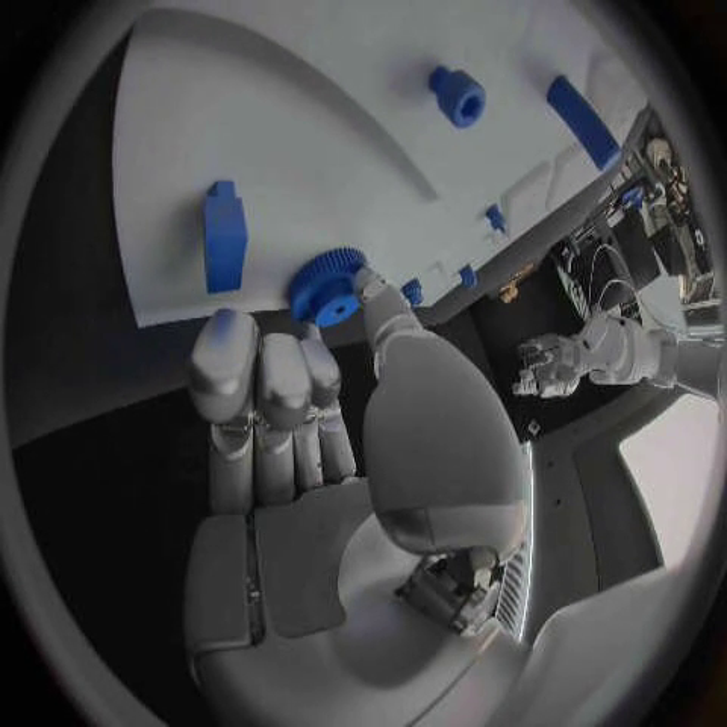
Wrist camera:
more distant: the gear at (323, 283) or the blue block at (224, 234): The gear.
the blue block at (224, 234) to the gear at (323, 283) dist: 7.4 cm.
